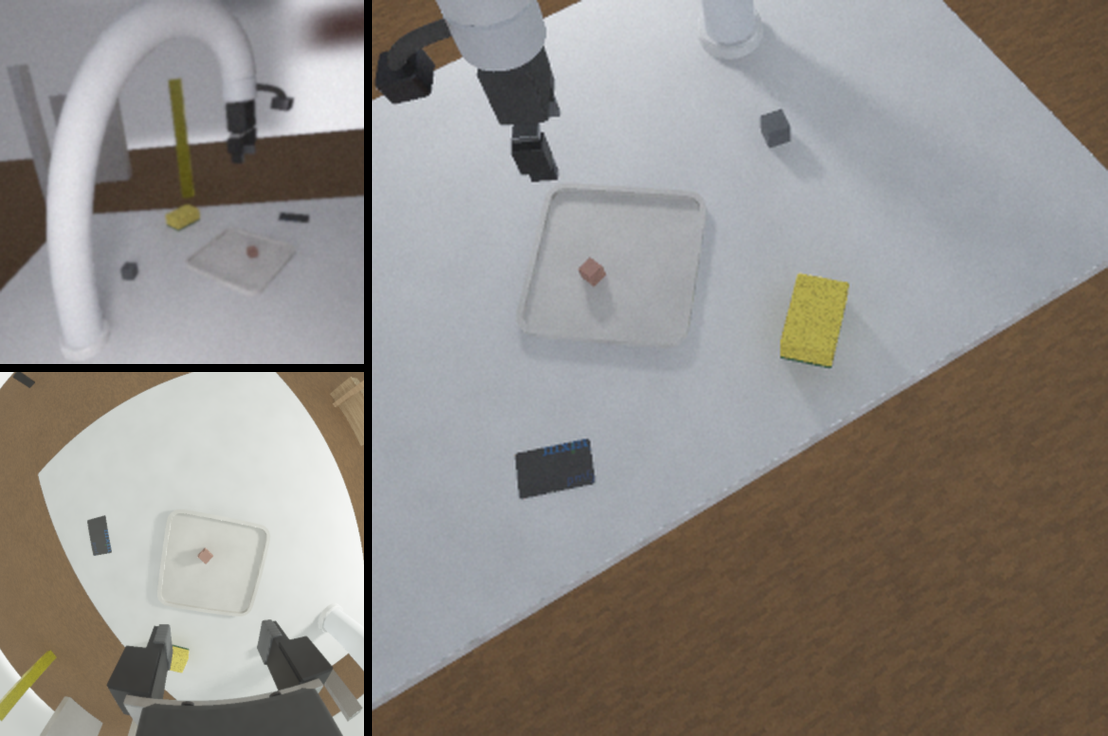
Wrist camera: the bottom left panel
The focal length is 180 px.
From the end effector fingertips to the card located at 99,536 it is 35.3 cm.
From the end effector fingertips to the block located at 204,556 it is 23.2 cm.
